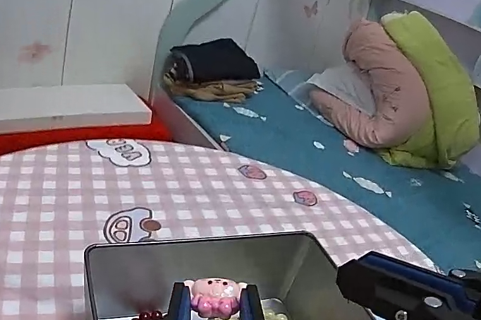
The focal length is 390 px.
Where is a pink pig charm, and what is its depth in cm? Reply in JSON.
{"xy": [215, 298], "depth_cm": 12.5}
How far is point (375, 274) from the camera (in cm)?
15.0
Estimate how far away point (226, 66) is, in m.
1.38
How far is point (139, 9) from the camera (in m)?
1.34
